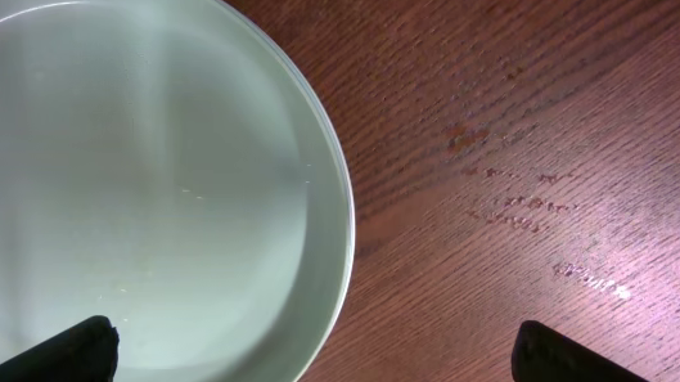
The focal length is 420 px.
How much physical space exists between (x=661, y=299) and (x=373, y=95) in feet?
0.47

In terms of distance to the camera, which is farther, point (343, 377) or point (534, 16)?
point (343, 377)

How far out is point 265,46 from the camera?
0.429 feet

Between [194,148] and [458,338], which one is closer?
[194,148]

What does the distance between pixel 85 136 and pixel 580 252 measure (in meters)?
0.20

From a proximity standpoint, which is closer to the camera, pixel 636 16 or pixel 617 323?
pixel 636 16

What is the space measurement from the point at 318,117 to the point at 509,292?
0.11 m

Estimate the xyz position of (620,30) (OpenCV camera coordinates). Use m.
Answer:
(0.101, -0.058, 0.156)

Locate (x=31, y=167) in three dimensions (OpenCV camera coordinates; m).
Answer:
(-0.121, -0.009, 0.155)

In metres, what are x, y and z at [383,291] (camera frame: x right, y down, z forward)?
(0.018, 0.042, 0.177)

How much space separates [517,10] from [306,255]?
120 millimetres

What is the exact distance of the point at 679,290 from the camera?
0.18 meters

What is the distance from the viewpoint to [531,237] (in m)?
0.17

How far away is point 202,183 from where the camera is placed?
161mm

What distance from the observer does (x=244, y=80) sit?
14.8 centimetres

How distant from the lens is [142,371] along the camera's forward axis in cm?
17.7

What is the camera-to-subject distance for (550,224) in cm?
17.1

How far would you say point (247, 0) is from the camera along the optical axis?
0.15 meters

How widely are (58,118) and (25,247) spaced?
0.06 meters

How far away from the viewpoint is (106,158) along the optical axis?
156mm

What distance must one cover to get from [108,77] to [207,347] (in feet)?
0.38
